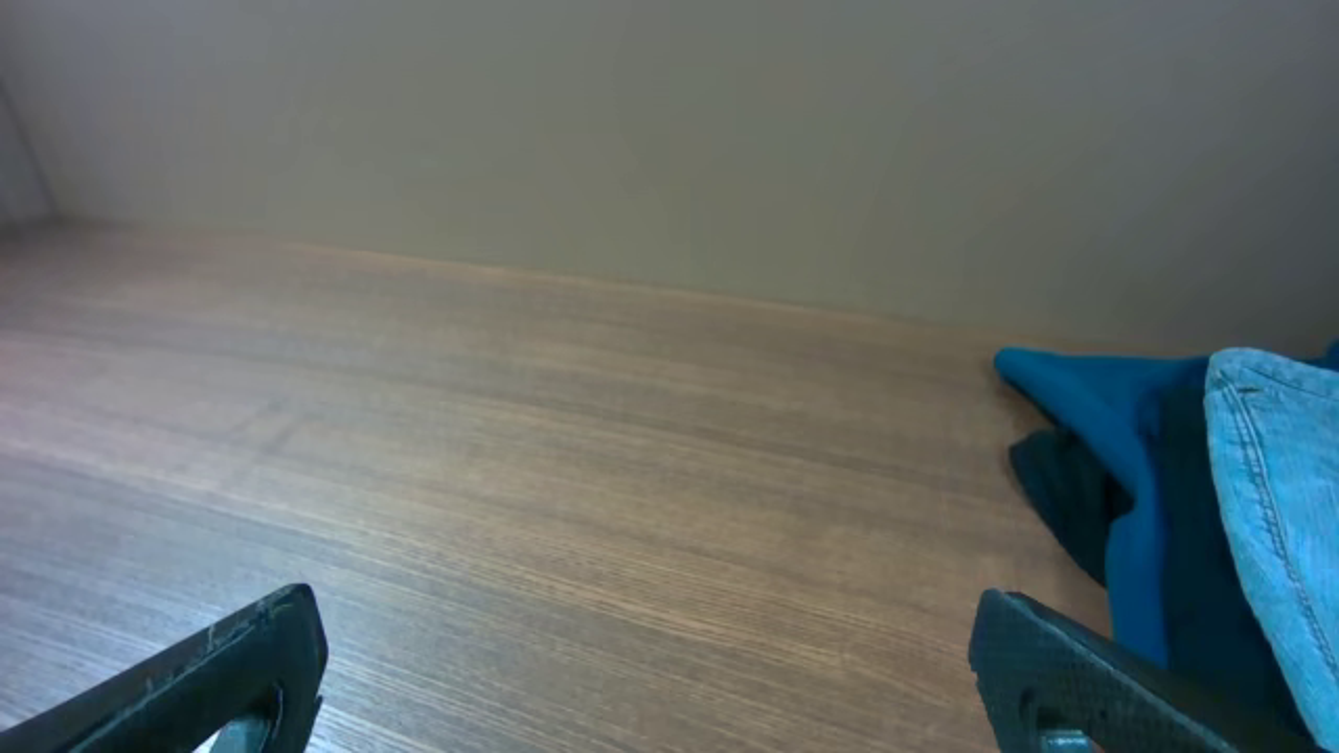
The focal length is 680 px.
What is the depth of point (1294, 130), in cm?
45.2
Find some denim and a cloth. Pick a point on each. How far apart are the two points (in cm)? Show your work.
Denim: at (1271, 396), depth ~ 39.4 cm
Cloth: at (1080, 500), depth ~ 37.0 cm
Difference in the image plane ~ 13.9 cm
Depth difference = 39.4 - 37.0 = 2.4 cm
Straight-line distance = sqrt(difference in the image plane**2 + depth difference**2) = sqrt(13.9**2 + 2.4**2) = 14.1 cm
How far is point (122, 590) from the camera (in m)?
0.331
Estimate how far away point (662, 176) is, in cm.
60.2
